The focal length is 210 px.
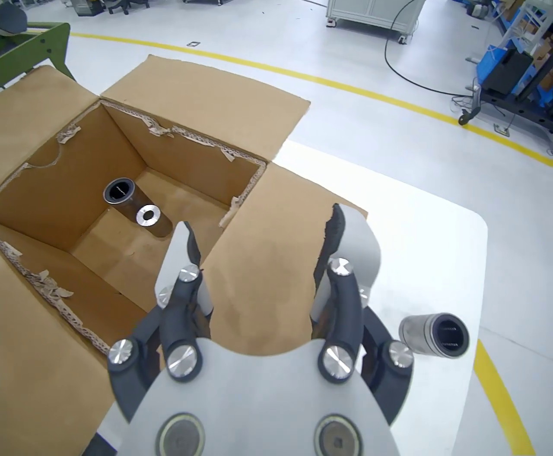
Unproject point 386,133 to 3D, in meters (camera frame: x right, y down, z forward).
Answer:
(0.843, -0.602, 1.415)

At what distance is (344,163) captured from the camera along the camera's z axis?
0.434 meters

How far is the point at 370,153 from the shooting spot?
4.348 feet

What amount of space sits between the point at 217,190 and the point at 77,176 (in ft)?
0.732

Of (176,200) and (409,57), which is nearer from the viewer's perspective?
(176,200)

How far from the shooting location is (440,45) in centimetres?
211.6

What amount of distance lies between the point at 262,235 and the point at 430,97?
2.253m

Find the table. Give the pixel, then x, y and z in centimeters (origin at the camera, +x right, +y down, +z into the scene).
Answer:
(432, 259), at (27.9, 7.0, 33.0)

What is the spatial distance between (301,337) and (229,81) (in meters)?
0.336

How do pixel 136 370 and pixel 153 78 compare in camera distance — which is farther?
pixel 153 78

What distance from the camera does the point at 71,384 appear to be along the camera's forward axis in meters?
0.137

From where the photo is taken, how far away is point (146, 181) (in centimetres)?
41.7

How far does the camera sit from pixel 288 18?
2448 millimetres

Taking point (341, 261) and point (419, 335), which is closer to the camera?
point (341, 261)

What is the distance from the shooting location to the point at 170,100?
0.285 m

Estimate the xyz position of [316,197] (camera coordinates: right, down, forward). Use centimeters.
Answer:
(4.9, -2.1, 21.3)

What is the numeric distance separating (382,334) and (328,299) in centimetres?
2.3

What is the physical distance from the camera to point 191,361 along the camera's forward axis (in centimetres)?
5.4
